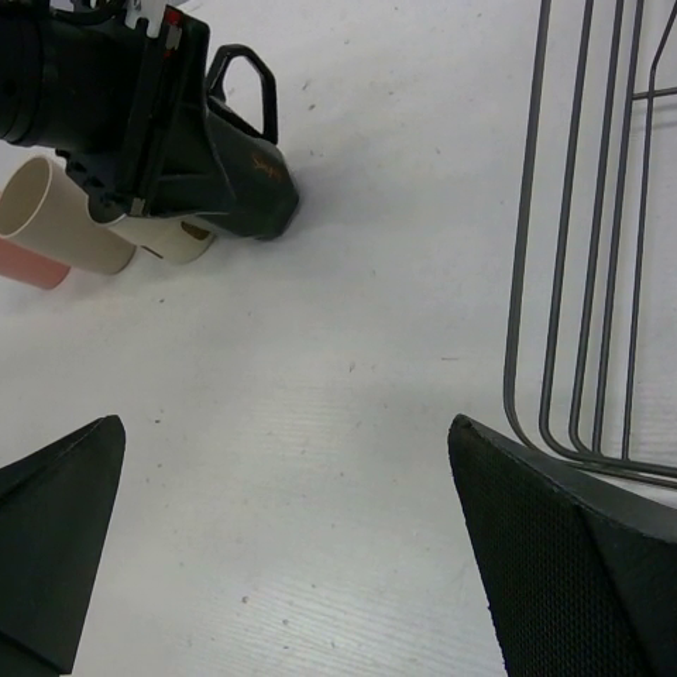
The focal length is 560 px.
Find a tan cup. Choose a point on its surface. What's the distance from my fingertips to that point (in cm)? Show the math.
Where the fingertips would meet: at (282, 414), depth ≈ 14.9 cm
Tan cup: at (40, 215), depth ≈ 43.6 cm
Forward = object depth - fingertip depth = 43.6 - 14.9 = 28.7 cm
Right of the fingertips ≈ -19.4 cm
Down from the fingertips ≈ -12.2 cm
Total distance = √(forward² + right² + down²) = √(28.7² + (-19.4)² + (-12.2)²) = 36.7 cm
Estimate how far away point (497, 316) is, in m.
0.312
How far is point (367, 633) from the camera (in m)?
0.297
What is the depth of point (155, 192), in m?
0.287
